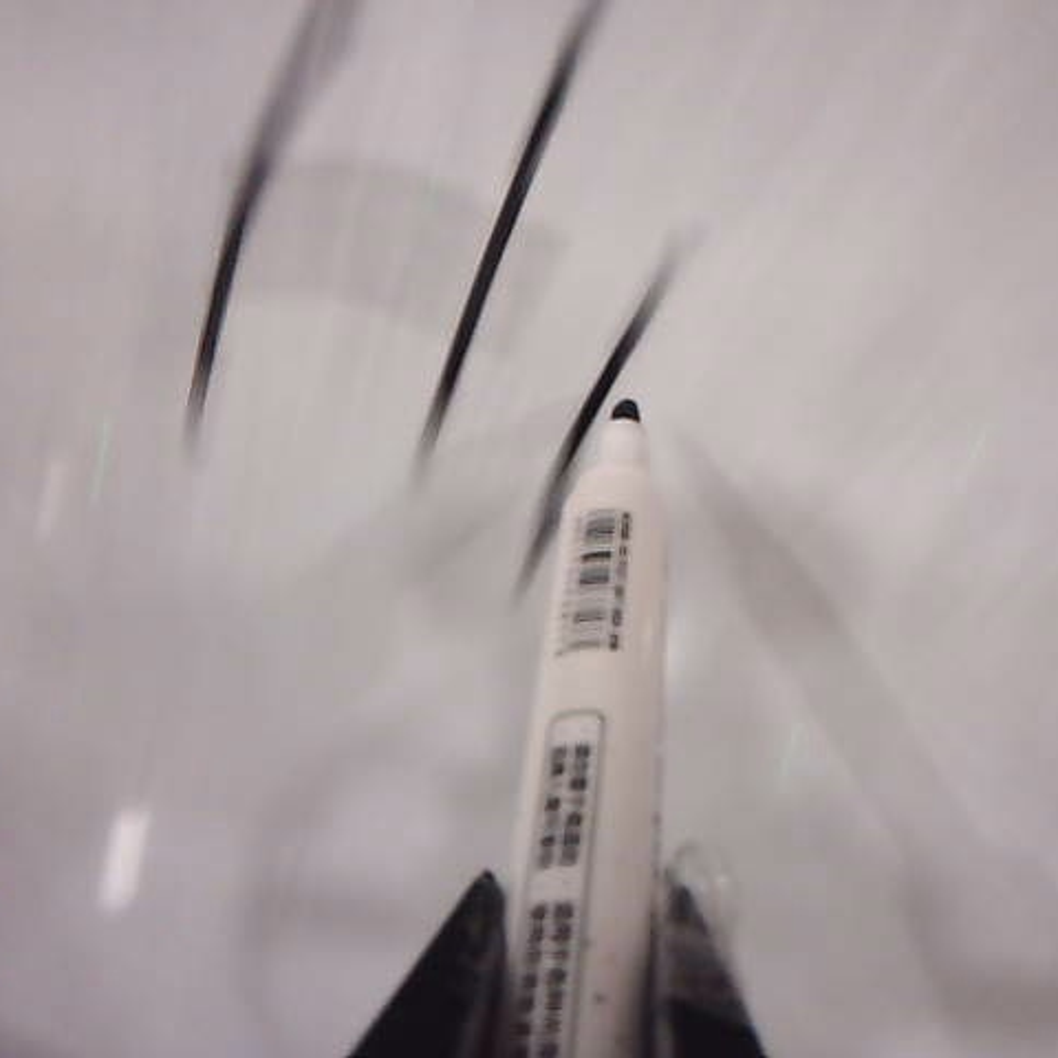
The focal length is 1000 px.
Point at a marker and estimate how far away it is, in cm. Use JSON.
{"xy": [585, 876], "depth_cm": 9.3}
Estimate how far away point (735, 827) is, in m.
0.21
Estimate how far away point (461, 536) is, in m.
0.20
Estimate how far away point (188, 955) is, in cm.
26.2
